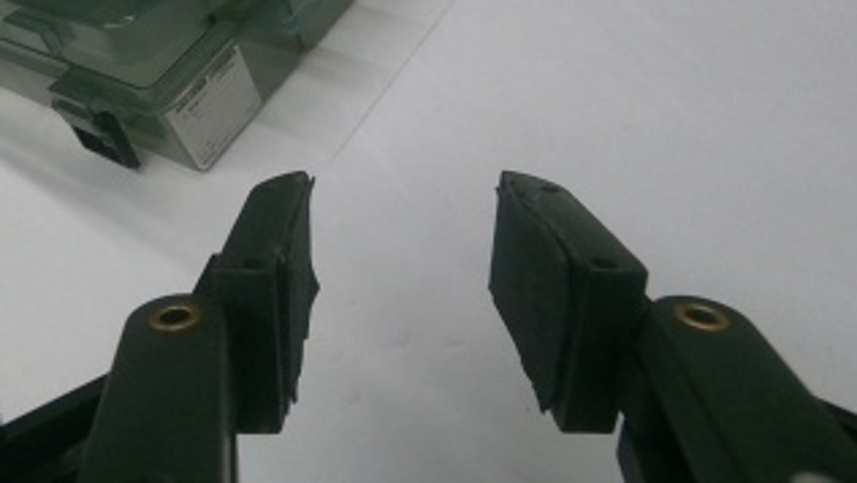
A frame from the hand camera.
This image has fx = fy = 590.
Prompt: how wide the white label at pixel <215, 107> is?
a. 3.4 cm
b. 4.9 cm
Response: a

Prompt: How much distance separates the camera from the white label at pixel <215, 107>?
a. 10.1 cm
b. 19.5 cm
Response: b

